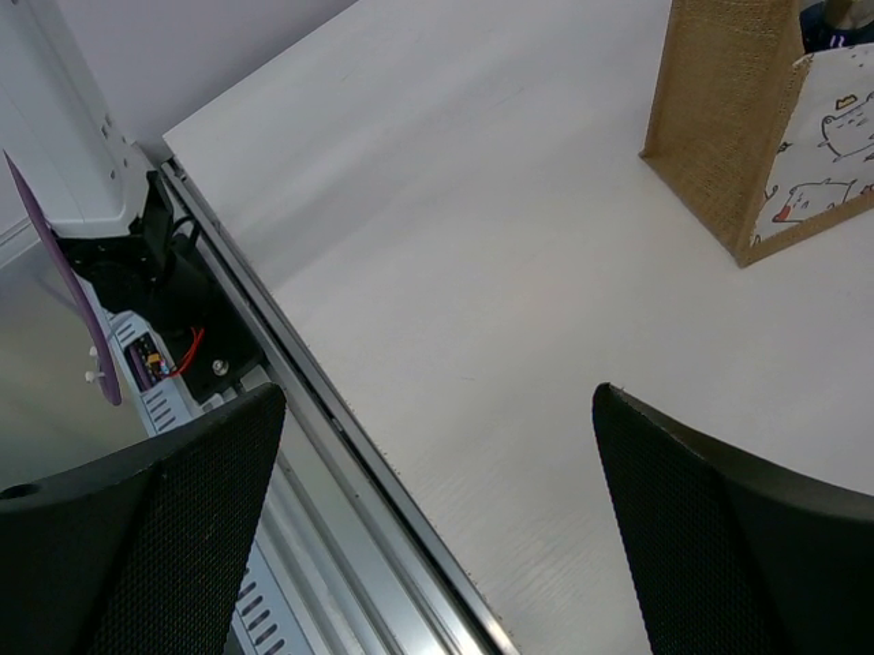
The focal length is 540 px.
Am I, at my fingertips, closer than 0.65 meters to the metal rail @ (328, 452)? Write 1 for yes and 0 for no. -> 1
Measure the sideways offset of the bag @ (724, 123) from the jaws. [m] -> Roughly 0.193 meters to the right for the bag @ (724, 123).
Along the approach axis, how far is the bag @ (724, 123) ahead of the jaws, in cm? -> 25.7 centimeters ahead.
